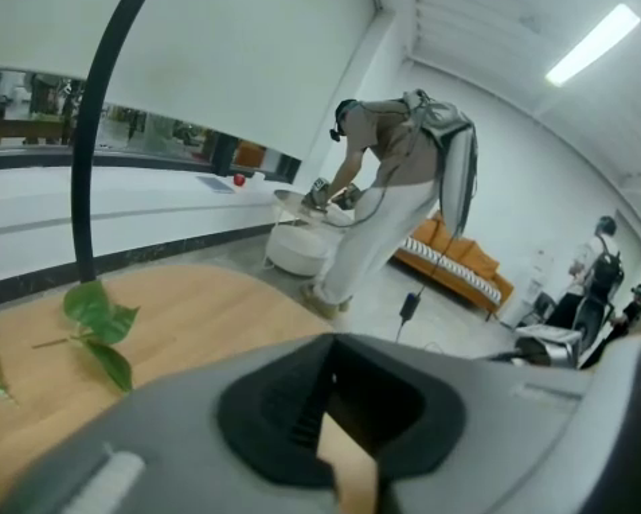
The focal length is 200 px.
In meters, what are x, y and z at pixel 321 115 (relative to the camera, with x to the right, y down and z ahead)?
(0.009, -1.342, 1.652)

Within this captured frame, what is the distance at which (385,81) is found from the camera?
1.86 m

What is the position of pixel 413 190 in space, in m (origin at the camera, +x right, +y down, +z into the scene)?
(0.376, -0.265, 0.748)

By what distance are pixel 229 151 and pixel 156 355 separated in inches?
50.99

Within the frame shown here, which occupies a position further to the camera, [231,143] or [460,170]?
[231,143]

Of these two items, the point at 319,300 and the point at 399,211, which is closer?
the point at 399,211

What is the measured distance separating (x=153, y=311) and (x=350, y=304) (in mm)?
1199

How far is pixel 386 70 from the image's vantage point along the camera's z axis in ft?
5.71

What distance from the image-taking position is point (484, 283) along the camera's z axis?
1.99 m

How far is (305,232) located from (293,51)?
1.31m

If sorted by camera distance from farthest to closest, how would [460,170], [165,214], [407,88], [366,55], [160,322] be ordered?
[407,88] → [366,55] → [165,214] → [460,170] → [160,322]

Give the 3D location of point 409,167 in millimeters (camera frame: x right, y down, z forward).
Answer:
(358, -355, 725)

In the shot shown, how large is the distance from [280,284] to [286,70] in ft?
4.65

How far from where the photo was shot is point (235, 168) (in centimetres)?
136.4

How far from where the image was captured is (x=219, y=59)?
67.2 centimetres

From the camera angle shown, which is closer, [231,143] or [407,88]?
[231,143]

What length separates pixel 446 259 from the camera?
222.4cm

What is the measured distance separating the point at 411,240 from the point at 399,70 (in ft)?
7.89

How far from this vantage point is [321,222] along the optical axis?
1.04 metres

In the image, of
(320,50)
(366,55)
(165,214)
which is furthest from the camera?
(366,55)

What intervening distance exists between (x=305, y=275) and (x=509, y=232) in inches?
109.78

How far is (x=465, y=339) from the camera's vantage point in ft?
5.04

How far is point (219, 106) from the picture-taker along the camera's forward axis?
0.86m
